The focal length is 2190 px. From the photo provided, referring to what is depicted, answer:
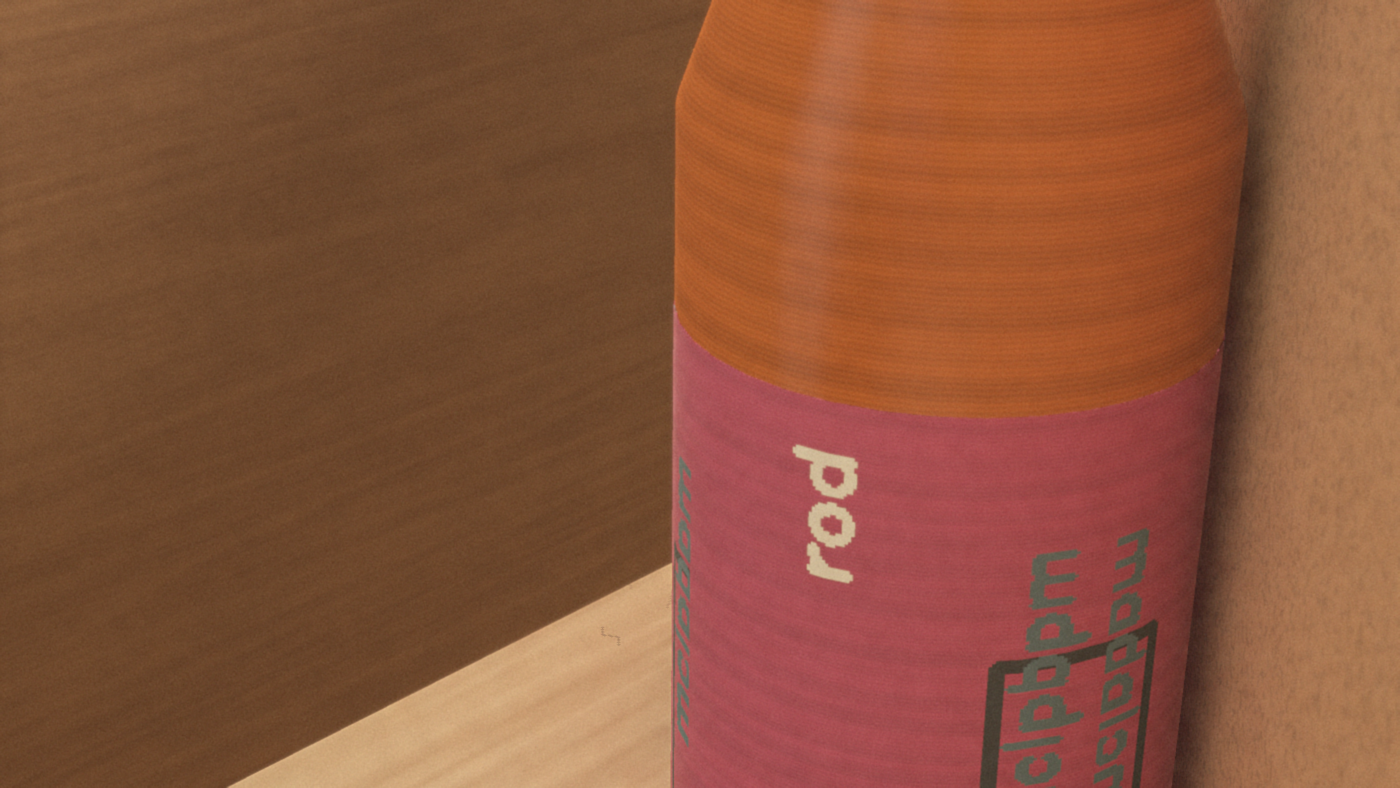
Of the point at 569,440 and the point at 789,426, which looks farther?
the point at 569,440

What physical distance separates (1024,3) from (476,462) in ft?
2.050

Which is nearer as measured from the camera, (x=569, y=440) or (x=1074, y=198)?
(x=1074, y=198)

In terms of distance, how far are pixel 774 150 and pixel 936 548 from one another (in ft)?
0.142

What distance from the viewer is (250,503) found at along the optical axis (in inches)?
29.05

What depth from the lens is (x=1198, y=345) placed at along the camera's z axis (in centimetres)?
22.3

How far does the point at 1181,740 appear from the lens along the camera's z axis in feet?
0.865

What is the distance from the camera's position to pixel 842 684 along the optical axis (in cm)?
22.9

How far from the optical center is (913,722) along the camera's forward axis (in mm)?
228

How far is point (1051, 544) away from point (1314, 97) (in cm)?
5.2

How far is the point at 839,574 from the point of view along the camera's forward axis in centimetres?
22.4

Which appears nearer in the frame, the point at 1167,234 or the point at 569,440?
the point at 1167,234

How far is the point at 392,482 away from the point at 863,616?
57.4 centimetres

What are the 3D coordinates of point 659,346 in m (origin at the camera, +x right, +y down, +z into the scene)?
(-0.016, -0.019, 0.874)

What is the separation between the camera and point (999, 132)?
20.4 centimetres

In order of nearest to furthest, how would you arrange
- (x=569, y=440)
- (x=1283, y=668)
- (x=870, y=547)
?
(x=1283, y=668)
(x=870, y=547)
(x=569, y=440)

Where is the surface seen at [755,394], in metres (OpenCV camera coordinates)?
(0.006, 0.000, 0.223)

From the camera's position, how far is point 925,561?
0.220 metres

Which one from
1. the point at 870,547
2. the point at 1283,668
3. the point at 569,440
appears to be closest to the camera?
the point at 1283,668

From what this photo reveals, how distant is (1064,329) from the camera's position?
0.692 ft

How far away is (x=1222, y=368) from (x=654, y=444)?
64.9cm

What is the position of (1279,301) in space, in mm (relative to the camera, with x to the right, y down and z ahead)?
(56, -9, 212)
